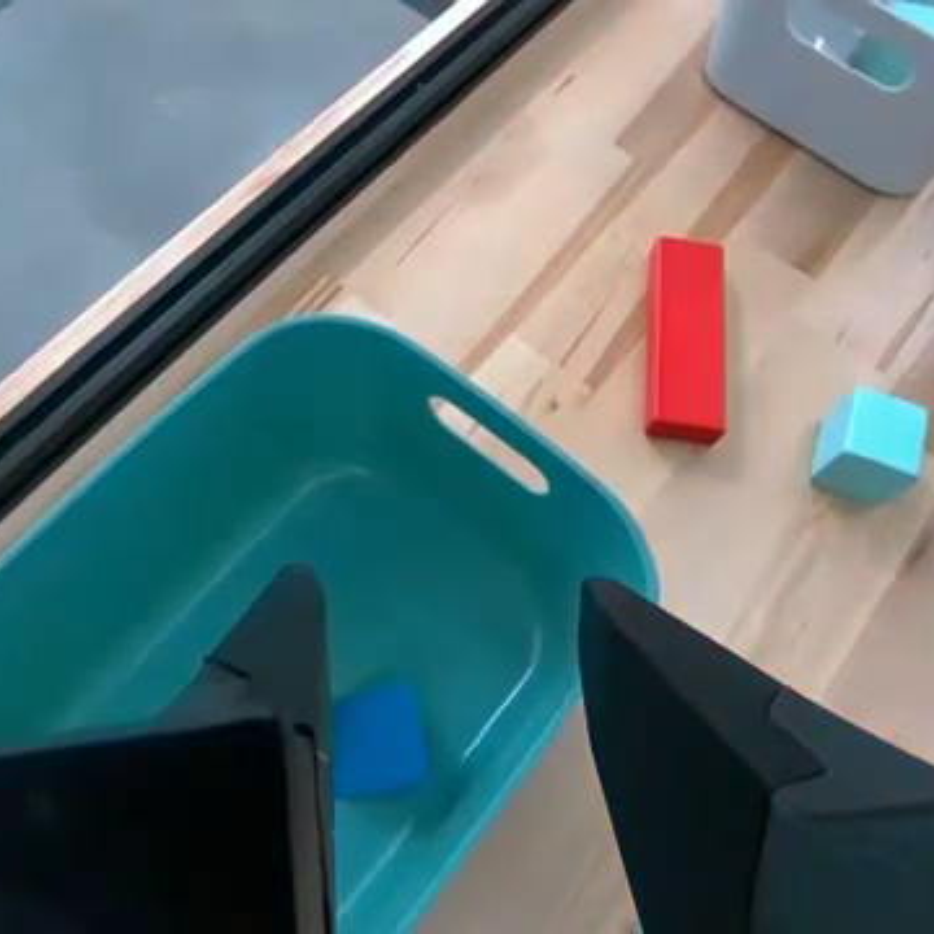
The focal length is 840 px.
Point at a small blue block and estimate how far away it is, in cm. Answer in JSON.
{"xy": [382, 766], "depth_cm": 26.7}
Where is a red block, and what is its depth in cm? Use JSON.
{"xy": [688, 263], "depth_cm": 35.9}
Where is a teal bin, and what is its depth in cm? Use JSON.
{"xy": [302, 465], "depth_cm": 31.4}
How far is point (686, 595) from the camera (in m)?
0.316
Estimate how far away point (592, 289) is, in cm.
36.8
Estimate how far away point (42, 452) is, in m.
0.318
